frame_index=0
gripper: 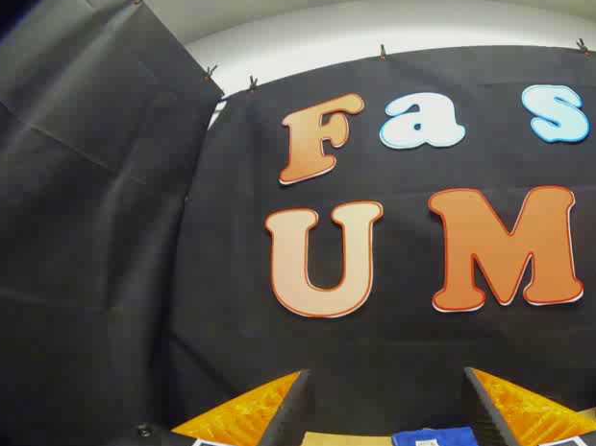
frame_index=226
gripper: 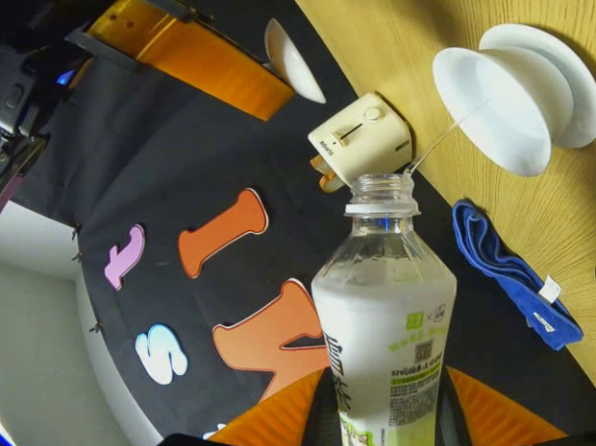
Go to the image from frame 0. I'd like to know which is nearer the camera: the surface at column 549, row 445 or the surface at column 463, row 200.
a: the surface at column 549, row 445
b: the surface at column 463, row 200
a: the surface at column 549, row 445

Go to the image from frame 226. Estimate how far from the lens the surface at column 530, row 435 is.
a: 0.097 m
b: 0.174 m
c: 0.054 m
c: 0.054 m

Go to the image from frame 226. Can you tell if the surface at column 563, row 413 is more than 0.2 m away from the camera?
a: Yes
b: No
a: Yes

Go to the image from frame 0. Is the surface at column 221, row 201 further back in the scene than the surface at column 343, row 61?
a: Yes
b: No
b: No

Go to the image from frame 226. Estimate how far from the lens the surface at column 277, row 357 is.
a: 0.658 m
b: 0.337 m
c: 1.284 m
a: 0.658 m

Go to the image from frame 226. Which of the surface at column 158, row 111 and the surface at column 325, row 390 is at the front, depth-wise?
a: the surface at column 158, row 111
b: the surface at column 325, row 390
b: the surface at column 325, row 390

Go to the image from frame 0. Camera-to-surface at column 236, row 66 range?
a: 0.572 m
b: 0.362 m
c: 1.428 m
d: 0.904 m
c: 1.428 m

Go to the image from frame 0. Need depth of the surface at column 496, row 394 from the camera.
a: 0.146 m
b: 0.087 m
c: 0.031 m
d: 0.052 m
b: 0.087 m

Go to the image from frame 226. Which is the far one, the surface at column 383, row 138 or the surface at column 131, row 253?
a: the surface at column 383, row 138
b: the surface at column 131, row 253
b: the surface at column 131, row 253

